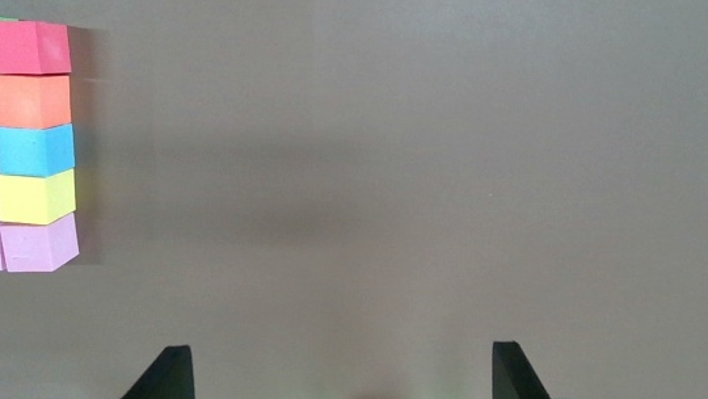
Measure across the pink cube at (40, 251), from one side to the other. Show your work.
Actual span: about 5.8 cm
Edges: (37, 226), (44, 270)
Apparent span = sqrt((44 - 37)^2 + (270 - 226)^2) = 45 px
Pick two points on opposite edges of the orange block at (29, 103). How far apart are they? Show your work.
Actual span: about 6.1 cm
Edges: (29, 76), (29, 127)
Apparent span = 127 - 76 = 51 px
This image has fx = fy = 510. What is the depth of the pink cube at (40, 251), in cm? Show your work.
Distance from the camera = focal length * actual span / apparent span = 510 * 5.8 / 45 = 65.7 cm
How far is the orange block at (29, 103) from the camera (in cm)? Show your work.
Distance from the camera = focal length * actual span / apparent span = 510 * 6.1 / 51 = 61.0 cm
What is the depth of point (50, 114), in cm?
62.3
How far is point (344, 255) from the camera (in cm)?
69.9
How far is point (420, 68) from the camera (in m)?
0.644
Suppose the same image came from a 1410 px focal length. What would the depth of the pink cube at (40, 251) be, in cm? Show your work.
Distance from the camera = focal length * actual span / apparent span = 1410 * 5.8 / 45 = 181.7 cm
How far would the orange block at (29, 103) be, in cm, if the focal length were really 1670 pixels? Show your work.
Distance from the camera = focal length * actual span / apparent span = 1670 * 6.1 / 51 = 199.7 cm
